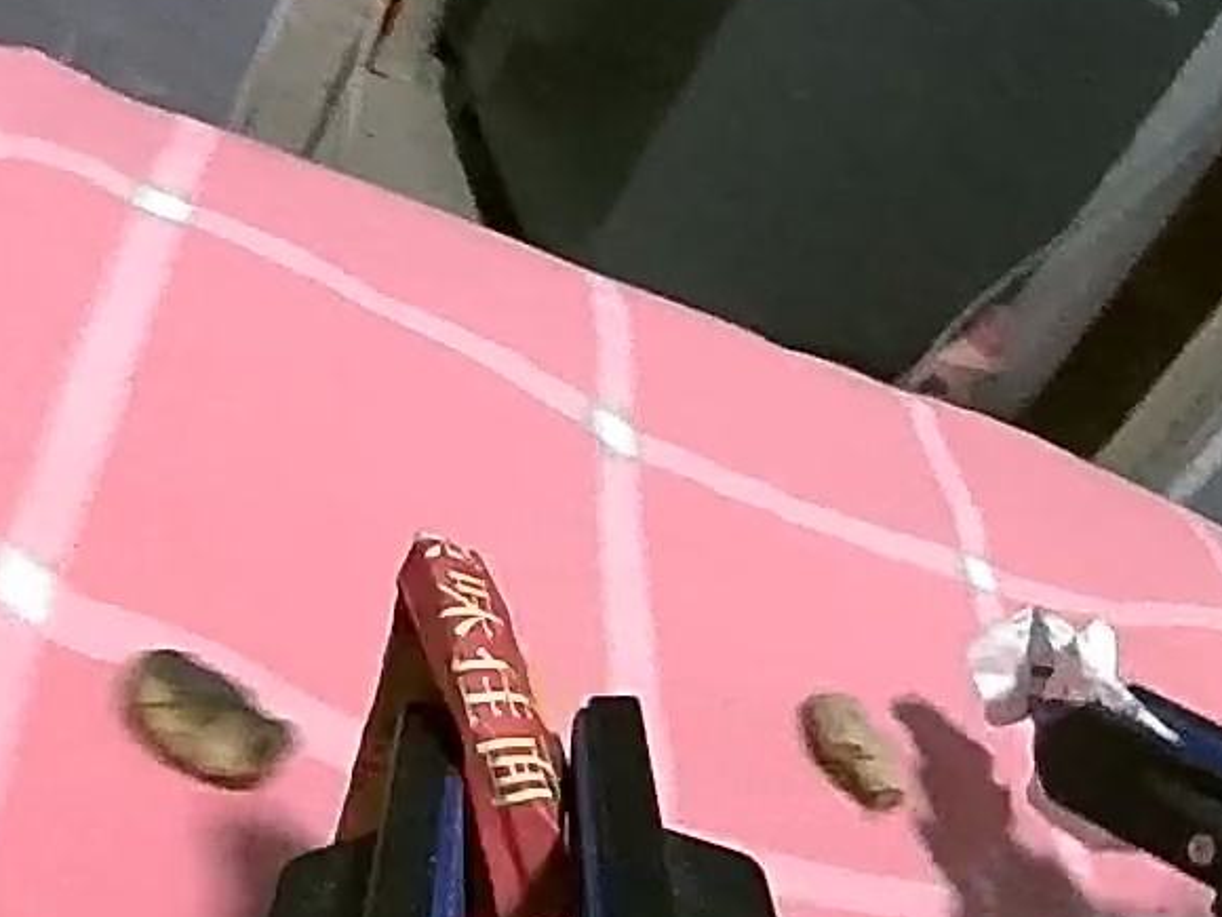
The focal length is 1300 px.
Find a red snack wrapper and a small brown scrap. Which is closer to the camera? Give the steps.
Red snack wrapper: pixel (454, 660), depth ≈ 11.2 cm
Small brown scrap: pixel (196, 717), depth ≈ 16.2 cm
Depths: 11.2 < 16.2
Answer: red snack wrapper
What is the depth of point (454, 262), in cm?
29.5
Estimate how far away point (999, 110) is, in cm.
112.5
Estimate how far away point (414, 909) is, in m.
0.082
